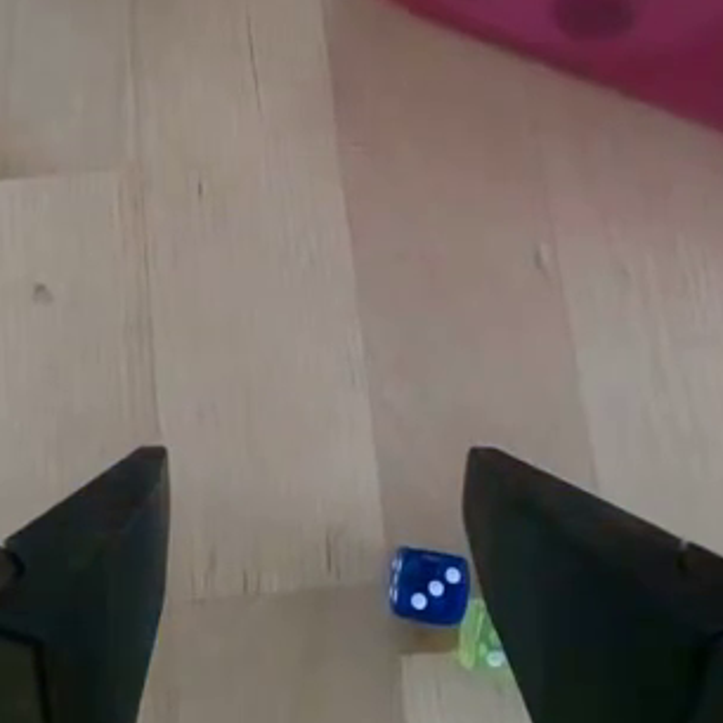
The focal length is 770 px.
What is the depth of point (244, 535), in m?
0.166
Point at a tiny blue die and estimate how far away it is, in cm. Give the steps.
Location: (431, 584)
Endpoints: (390, 581), (467, 594)
Apparent size = sqrt((467 - 390)**2 + (594 - 581)**2) = 78 px
True size ~ 1.5 cm
Depth = focal length * true size / apparent size = 770 * 1.5 / 78 = 14.8 cm
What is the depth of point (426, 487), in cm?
16.7
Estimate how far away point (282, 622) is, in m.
0.162
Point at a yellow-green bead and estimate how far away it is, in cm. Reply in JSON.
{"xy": [471, 634], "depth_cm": 15.5}
